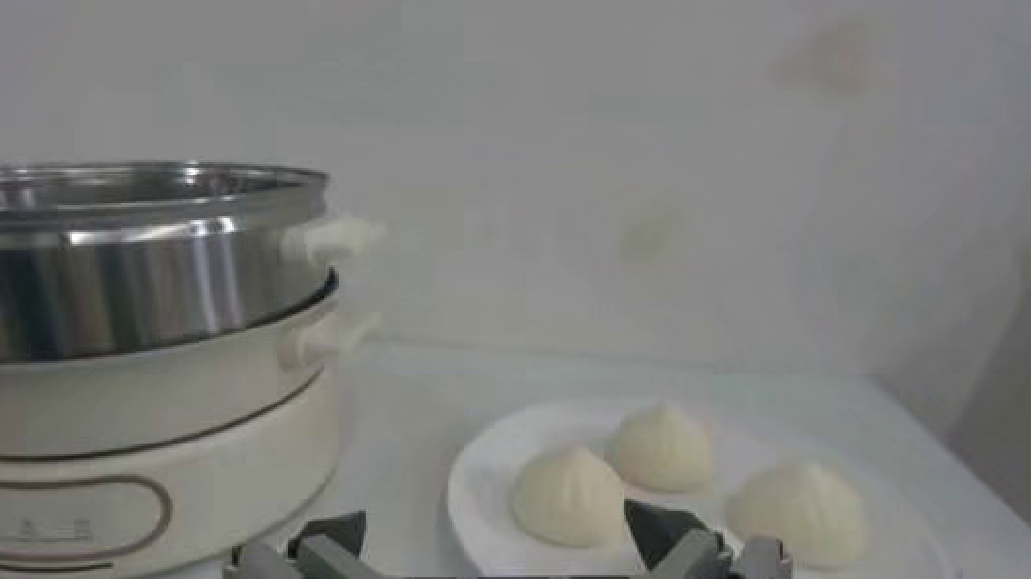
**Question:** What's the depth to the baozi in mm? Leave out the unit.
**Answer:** 426

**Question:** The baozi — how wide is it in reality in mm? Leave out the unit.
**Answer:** 77

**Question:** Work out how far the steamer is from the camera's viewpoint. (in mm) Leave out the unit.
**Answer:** 325

